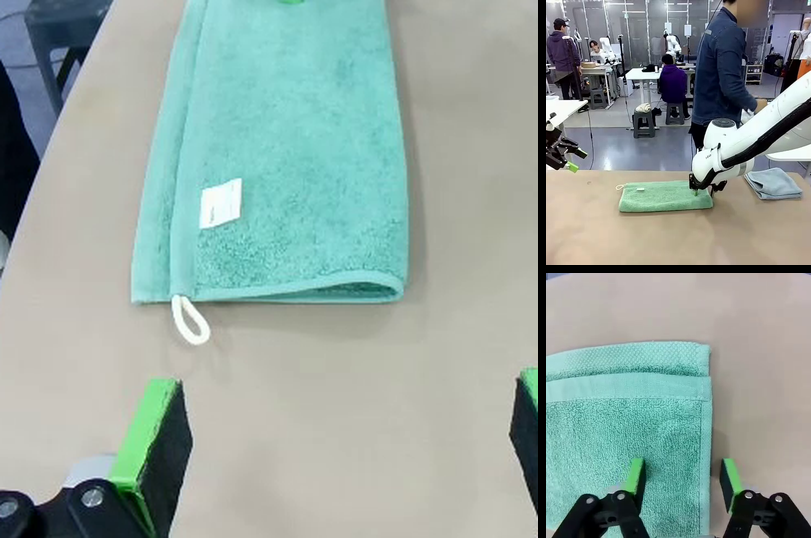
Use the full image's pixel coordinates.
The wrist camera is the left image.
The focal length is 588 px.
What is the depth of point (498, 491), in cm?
30.4
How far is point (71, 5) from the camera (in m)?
1.21
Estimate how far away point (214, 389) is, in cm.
33.4
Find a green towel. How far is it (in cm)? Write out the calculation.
Position in the image: (289, 138)
Edges: (156, 127), (403, 126)
Apparent span = sqrt((403 - 156)**2 + (127 - 126)**2) = 247 px
Real span ~ 18.6 cm
Distance from the camera = focal length * real span / apparent span = 588 * 18.6 / 247 = 44.3 cm
